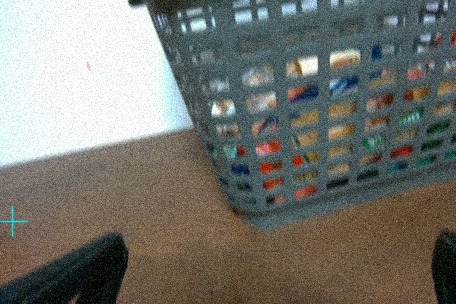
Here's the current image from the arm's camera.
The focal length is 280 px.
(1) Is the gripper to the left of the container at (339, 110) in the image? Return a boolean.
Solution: True
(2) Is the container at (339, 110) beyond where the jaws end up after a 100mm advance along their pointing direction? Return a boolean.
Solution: True
